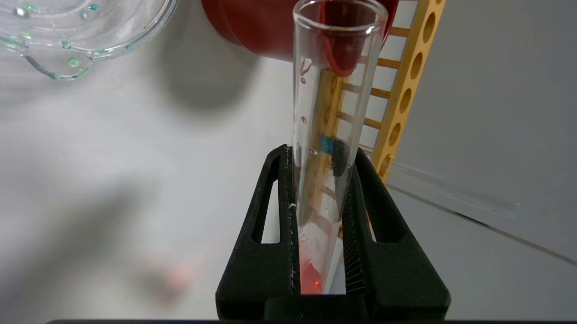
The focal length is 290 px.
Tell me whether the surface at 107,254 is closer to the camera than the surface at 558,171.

Yep.

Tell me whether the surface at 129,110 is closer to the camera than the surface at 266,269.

Nope.

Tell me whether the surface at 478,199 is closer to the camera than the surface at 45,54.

Nope.

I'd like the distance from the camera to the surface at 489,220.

39.8 cm.

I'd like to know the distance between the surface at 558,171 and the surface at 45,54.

48.4 cm.

